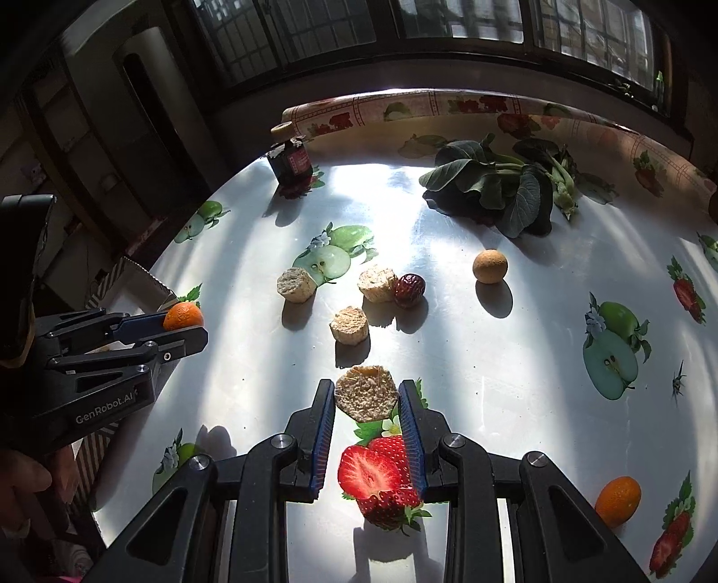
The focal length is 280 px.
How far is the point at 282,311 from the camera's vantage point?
237 mm

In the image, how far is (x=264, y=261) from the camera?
0.923 feet

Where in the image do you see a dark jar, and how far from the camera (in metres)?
(291, 165), 0.343 metres

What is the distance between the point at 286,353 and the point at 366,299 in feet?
0.251

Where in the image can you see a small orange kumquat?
(618,500)

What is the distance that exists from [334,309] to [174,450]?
0.630ft

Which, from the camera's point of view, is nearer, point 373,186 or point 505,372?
point 505,372

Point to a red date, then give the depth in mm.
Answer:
[409,289], 196 mm

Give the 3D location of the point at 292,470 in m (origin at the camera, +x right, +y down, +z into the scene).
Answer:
(-0.019, 0.043, 0.068)

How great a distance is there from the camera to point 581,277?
0.610 ft

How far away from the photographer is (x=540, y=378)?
0.512 ft

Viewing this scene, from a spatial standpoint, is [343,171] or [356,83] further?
[356,83]

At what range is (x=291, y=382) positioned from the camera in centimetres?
19.8

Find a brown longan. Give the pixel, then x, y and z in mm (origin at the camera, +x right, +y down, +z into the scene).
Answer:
(490, 266), at (95, -39, 186)

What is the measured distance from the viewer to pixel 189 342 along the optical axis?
0.155 metres

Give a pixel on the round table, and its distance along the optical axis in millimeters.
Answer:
(449, 359), 180 millimeters

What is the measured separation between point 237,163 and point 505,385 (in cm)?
215.3

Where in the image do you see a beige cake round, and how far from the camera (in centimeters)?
(366,393), 11.3 centimeters

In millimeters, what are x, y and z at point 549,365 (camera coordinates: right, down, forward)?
(130, 32, 158)

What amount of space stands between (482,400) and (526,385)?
0.109 feet

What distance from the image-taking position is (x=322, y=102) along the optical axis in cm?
37.1

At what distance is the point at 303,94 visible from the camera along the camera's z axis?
108.1 cm

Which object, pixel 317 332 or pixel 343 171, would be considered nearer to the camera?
pixel 317 332
